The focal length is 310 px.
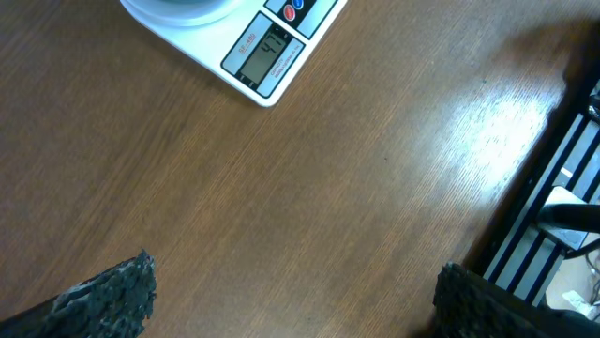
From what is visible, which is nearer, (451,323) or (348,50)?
(451,323)

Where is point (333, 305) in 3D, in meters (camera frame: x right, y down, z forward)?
(0.032, 0.132, 0.296)

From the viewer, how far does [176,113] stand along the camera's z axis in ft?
0.994

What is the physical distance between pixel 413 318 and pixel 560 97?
0.925ft

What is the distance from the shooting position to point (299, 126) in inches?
12.12

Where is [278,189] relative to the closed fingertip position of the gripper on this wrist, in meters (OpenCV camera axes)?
(-0.021, -0.014, 0.207)

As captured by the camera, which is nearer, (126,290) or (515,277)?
(126,290)

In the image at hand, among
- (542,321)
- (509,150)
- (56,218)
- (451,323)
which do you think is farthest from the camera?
(509,150)

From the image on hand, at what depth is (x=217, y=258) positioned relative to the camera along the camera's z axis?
0.294 m

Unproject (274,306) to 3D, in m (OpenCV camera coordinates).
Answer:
(-0.026, 0.132, 0.293)

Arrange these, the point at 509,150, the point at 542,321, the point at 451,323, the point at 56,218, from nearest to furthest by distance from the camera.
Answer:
1. the point at 542,321
2. the point at 451,323
3. the point at 56,218
4. the point at 509,150

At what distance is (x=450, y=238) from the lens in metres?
0.307

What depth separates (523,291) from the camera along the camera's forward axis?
0.290 metres

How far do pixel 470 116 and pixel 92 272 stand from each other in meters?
0.407

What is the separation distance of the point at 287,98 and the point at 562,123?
11.43 inches

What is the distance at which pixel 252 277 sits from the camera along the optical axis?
0.964ft

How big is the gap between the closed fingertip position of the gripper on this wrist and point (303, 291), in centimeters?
21.7

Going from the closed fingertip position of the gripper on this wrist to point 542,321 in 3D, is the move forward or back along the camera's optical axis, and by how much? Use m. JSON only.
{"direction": "back", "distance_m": 0.034}

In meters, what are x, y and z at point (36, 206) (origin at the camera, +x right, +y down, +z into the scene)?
(-0.254, 0.035, 0.289)

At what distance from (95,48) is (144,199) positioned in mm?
162

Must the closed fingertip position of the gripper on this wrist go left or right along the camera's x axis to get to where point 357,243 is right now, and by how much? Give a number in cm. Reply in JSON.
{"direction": "right", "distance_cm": 5.7}

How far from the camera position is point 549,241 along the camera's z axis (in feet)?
0.969

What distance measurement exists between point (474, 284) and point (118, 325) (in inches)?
3.74

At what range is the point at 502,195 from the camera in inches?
12.31

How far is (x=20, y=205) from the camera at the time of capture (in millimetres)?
289

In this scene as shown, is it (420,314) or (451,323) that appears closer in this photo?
(451,323)

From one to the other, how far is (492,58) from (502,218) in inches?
6.69
